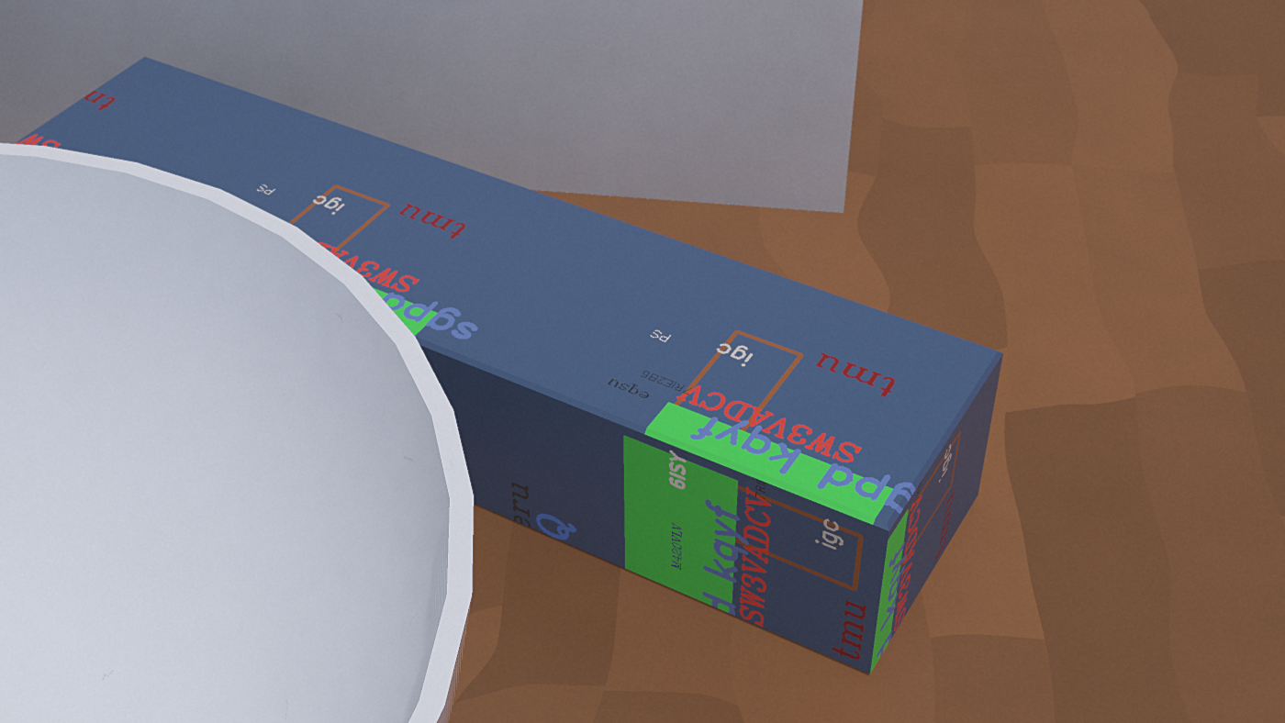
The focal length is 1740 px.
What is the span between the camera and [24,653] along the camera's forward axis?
0.291m

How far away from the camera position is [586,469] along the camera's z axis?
0.302 meters

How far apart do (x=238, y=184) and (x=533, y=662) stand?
0.114 m

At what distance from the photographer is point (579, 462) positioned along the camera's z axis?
0.990ft

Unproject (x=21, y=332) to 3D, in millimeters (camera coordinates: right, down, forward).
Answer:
(-104, -5, 292)

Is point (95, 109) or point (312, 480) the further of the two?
point (95, 109)

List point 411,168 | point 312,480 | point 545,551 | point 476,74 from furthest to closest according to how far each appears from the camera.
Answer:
point 476,74 > point 411,168 > point 545,551 > point 312,480

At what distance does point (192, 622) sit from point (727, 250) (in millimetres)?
152

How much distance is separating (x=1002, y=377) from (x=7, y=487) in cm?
19.0

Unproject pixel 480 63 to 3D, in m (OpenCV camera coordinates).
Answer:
(-0.035, -0.065, 0.382)

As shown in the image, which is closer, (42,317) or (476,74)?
(42,317)

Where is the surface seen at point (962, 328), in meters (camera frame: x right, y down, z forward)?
(0.067, -0.007, 0.365)

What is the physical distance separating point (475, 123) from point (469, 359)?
0.105 m

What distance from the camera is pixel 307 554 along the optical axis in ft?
0.890

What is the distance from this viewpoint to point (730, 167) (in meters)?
0.391

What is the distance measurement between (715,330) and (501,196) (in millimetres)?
57

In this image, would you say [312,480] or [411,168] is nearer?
[312,480]

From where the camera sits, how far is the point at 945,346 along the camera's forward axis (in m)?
0.304

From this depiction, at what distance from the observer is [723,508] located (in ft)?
0.949

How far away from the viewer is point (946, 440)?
28.7cm

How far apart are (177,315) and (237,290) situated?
15 mm

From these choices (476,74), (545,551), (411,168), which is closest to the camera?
(545,551)

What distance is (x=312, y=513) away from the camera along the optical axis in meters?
0.271
